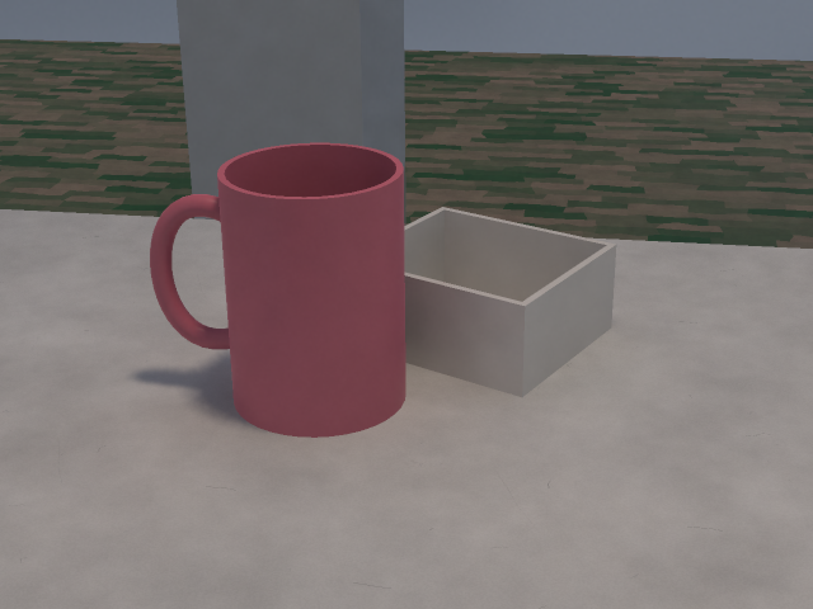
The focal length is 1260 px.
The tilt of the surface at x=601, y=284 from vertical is 0°.
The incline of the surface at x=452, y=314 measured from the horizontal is 90°.
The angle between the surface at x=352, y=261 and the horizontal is 90°.
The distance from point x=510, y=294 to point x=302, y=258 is 188 mm.
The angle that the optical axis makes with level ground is 24°.
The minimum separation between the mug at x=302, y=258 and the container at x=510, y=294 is 10 mm.
